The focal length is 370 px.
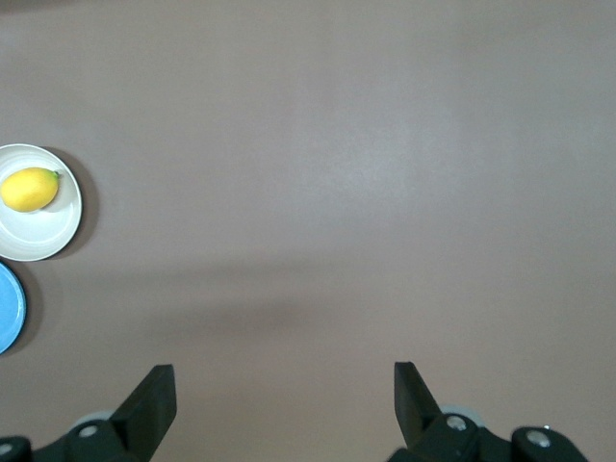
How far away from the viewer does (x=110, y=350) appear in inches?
26.25

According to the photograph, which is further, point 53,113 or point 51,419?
point 51,419

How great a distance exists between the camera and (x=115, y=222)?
64.9 centimetres

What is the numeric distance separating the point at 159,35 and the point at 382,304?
23.45 inches

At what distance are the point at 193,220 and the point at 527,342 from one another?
24.41 inches

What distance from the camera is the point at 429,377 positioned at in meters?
0.656

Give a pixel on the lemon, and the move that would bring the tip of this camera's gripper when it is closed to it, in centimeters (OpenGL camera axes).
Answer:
[29, 189], offset (-43.7, 12.9, -42.4)

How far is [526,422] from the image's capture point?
658 mm

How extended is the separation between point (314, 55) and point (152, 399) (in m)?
0.608

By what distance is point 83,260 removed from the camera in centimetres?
65.5

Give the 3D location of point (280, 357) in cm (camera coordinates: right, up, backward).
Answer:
(-5.3, -22.2, -66.0)

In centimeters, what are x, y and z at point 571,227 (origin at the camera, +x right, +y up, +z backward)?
(44.5, 0.8, -63.0)

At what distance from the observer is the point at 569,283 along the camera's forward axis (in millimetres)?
637

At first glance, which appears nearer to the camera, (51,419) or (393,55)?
(393,55)

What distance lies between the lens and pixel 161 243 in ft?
2.130

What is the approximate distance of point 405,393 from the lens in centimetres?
13.1

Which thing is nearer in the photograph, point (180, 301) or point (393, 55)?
point (393, 55)

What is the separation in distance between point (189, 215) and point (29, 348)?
1.270 feet

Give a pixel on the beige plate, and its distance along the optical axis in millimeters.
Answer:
[43, 242], 648 millimeters
